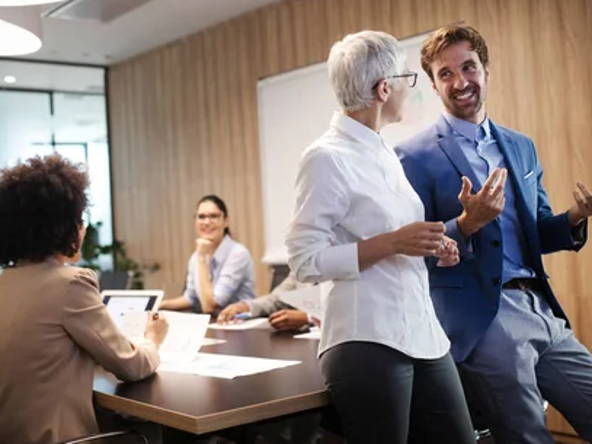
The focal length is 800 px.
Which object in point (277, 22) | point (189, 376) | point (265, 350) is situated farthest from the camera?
point (277, 22)

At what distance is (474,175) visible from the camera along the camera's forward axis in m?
2.49

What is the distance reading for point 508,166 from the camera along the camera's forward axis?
2.55 metres

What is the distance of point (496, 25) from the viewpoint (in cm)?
498

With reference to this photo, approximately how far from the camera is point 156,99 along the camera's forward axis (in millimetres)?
8081

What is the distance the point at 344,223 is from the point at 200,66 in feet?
18.5

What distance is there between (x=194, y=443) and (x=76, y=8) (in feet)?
16.0

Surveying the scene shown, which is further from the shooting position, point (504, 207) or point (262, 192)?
point (262, 192)

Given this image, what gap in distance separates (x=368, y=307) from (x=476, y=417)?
86cm

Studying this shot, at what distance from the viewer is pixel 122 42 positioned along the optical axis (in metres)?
7.74

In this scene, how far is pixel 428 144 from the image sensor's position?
254cm

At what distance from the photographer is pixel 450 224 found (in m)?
2.34

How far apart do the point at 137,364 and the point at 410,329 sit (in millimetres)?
874

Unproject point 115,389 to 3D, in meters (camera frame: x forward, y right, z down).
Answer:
(2.39, -0.54, 0.51)

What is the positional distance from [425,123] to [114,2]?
2.74 meters

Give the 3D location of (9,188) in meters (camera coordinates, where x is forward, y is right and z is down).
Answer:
(2.31, -0.84, -0.10)

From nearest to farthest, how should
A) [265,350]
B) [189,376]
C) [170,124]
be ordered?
[189,376]
[265,350]
[170,124]

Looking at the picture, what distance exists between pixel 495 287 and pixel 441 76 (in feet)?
2.31

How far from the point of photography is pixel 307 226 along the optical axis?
2.09 m

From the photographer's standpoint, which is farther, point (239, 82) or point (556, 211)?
point (239, 82)

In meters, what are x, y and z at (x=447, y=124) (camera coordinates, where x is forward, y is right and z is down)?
(2.58, 0.48, -0.31)

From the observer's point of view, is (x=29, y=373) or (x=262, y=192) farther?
(x=262, y=192)

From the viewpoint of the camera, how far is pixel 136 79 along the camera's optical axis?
8342 millimetres
